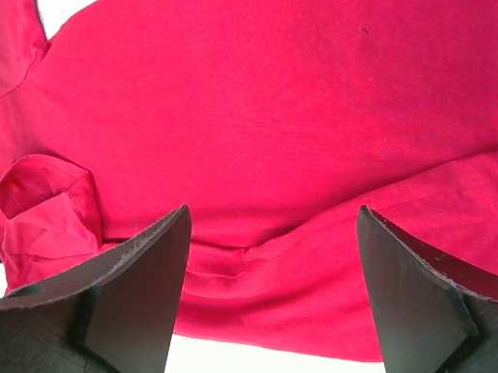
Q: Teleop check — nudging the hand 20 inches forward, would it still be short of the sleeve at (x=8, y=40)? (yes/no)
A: no
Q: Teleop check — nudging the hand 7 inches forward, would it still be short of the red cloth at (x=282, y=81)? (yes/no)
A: no
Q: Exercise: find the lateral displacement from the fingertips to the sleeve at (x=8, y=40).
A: Should be 26.5 centimetres left.
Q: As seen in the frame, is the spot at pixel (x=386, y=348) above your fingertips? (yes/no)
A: No.
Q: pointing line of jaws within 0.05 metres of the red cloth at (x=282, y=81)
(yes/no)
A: yes
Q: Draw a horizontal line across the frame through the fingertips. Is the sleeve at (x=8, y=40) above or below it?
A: The sleeve at (x=8, y=40) appears above the fingertips in the frame.
